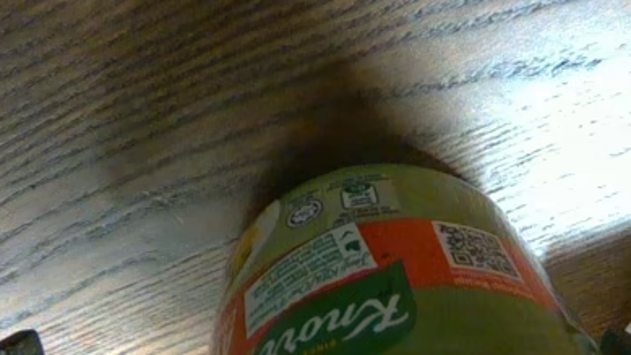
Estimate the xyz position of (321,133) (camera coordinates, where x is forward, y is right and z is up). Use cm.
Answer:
(10.5, 0.1, 0.9)

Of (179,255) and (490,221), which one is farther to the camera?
(179,255)

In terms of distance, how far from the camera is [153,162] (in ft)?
0.349

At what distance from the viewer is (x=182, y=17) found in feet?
0.305

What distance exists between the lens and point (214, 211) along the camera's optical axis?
0.369ft

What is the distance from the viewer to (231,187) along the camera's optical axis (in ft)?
0.360

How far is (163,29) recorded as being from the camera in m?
0.094

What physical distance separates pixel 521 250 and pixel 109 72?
81 millimetres

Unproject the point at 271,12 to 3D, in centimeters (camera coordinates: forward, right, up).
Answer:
(9.3, -0.8, 2.9)

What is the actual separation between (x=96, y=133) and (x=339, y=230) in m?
0.052

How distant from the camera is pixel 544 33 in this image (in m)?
0.097

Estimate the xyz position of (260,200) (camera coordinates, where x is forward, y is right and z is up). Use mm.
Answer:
(112, -12, -5)

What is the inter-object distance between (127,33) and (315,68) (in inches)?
1.35

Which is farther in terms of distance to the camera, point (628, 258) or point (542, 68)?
point (628, 258)

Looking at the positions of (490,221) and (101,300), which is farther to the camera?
(101,300)

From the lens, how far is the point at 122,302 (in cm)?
12.3

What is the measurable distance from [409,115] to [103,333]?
0.290ft

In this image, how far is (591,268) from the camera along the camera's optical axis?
0.407 feet

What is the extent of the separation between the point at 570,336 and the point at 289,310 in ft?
0.132

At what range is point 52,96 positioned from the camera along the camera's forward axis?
0.099 metres
